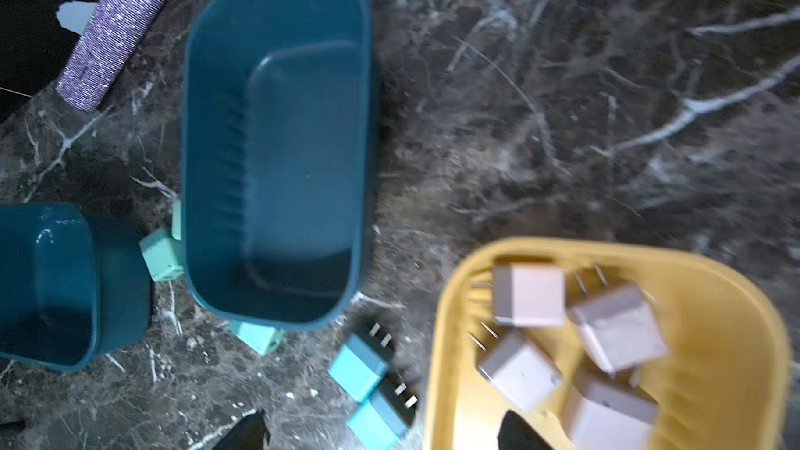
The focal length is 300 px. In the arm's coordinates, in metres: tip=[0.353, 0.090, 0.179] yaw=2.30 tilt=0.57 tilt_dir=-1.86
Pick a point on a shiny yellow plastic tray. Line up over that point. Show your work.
Shiny yellow plastic tray: pixel (718, 387)
Going straight down, the gripper lands at: (440, 323)
Error right in the picture ≈ 0.165 m
Error up in the picture ≈ -0.018 m
Picture right, in the arm's axes = (cos(yaw), sin(yaw)) = (cos(2.30), sin(2.30)) = (-0.666, 0.746)
Picture up, in the arm's axes = (-sin(yaw), cos(yaw)) = (-0.746, -0.666)
Move = error right * picture right + error up * picture up = 0.165 * (-0.666, 0.746) + (-0.018) * (-0.746, -0.666) = (-0.096, 0.135) m
Target = tip + move = (0.353, 0.090) + (-0.096, 0.135) = (0.257, 0.225) m
Length of the move = sqrt((-0.096)^2 + 0.135^2) = 0.166 m
Lined up to begin with (within 0.02 m)? 0.166 >= 0.02, so no
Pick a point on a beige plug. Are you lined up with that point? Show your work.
Beige plug: pixel (609, 414)
Going straight down, the gripper lands at: (440, 323)
Error right in the picture ≈ 0.112 m
Error up in the picture ≈ -0.043 m
Picture right, in the arm's axes = (cos(yaw), sin(yaw)) = (cos(2.30), sin(2.30)) = (-0.666, 0.746)
Picture up, in the arm's axes = (-sin(yaw), cos(yaw)) = (-0.746, -0.666)
Move = error right * picture right + error up * picture up = 0.112 * (-0.666, 0.746) + (-0.043) * (-0.746, -0.666) = (-0.043, 0.112) m
Target = tip + move = (0.353, 0.090) + (-0.043, 0.112) = (0.310, 0.202) m
Length of the move = sqrt((-0.043)^2 + 0.112^2) = 0.120 m
Lined up (within 0.02 m)? 0.120 >= 0.02, so no
